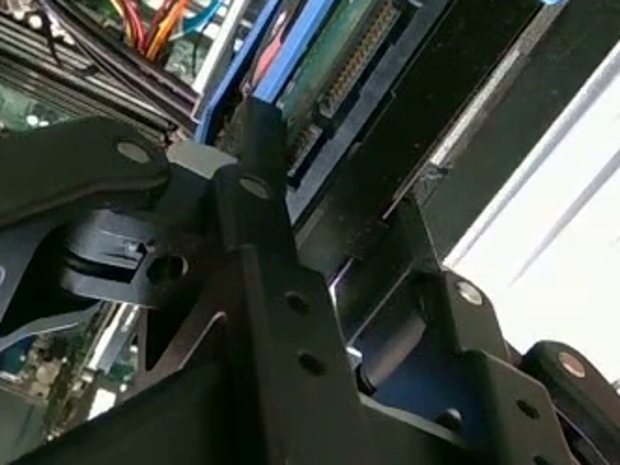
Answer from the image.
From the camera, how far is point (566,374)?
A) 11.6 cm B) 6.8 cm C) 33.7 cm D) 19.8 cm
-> A)
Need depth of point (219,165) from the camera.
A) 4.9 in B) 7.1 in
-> A)
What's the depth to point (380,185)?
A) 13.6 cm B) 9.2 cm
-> A)
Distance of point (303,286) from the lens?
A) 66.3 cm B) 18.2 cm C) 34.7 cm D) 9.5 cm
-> D)
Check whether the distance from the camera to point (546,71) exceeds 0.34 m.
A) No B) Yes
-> A)
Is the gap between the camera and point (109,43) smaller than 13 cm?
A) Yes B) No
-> B)
